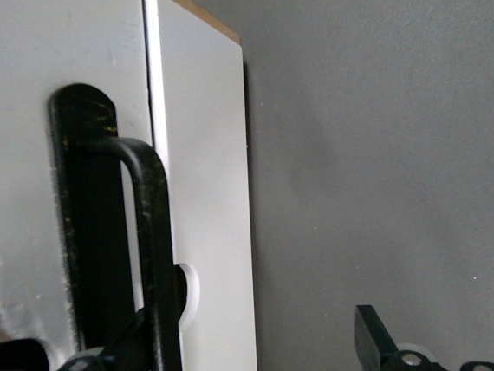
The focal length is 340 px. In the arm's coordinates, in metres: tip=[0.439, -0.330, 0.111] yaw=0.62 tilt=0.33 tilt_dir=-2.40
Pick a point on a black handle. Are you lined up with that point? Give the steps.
Black handle: at (147, 250)
Where the gripper would land: (315, 258)
Error right in the image ≈ -0.027 m
Error up in the image ≈ 0.049 m
Image right, in the arm's axes = (cos(yaw), sin(yaw)) = (cos(0.62), sin(0.62)) = (0.814, 0.581)
Image up, in the arm's axes = (-sin(yaw), cos(yaw)) = (-0.581, 0.814)
Move = error right * image right + error up * image up = -0.027 * (0.814, 0.581) + 0.049 * (-0.581, 0.814) = (-0.050, 0.024) m
Goal = tip + move = (0.439, -0.330) + (-0.050, 0.024) = (0.389, -0.306) m
Length of the move = sqrt((-0.050)^2 + 0.024^2) = 0.055 m
Lined up (within 0.02 m)? 0.055 >= 0.02, so no
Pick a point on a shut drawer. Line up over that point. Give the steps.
Shut drawer: at (204, 207)
Where the gripper would land: (315, 258)
Error right in the image ≈ -0.050 m
Error up in the image ≈ 0.053 m
Image right, in the arm's axes = (cos(yaw), sin(yaw)) = (cos(0.62), sin(0.62)) = (0.814, 0.581)
Image up, in the arm's axes = (-sin(yaw), cos(yaw)) = (-0.581, 0.814)
Move = error right * image right + error up * image up = -0.050 * (0.814, 0.581) + 0.053 * (-0.581, 0.814) = (-0.071, 0.014) m
Goal = tip + move = (0.439, -0.330) + (-0.071, 0.014) = (0.368, -0.316) m
Length of the move = sqrt((-0.071)^2 + 0.014^2) = 0.072 m
Lined up to begin with (within 0.02 m)? 0.072 >= 0.02, so no
